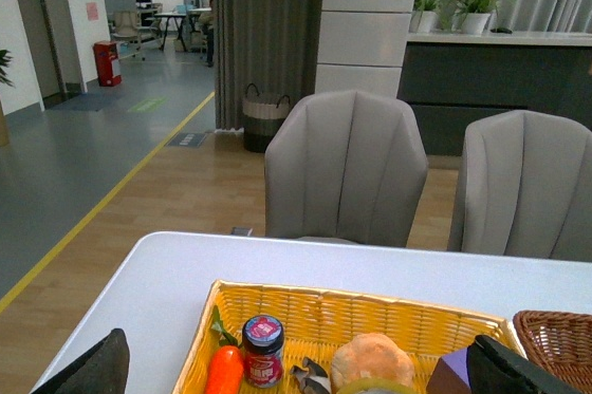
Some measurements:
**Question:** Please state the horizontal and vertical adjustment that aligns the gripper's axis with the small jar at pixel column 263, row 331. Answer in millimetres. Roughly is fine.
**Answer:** 1mm right; 230mm down

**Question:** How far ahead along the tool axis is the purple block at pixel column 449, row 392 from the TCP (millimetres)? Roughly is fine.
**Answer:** 245mm

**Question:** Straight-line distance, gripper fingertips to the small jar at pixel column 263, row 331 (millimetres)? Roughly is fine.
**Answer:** 364mm

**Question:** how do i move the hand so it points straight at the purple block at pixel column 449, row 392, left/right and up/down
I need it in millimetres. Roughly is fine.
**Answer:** 204mm right; 286mm down

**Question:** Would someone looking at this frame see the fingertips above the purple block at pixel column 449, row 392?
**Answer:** yes

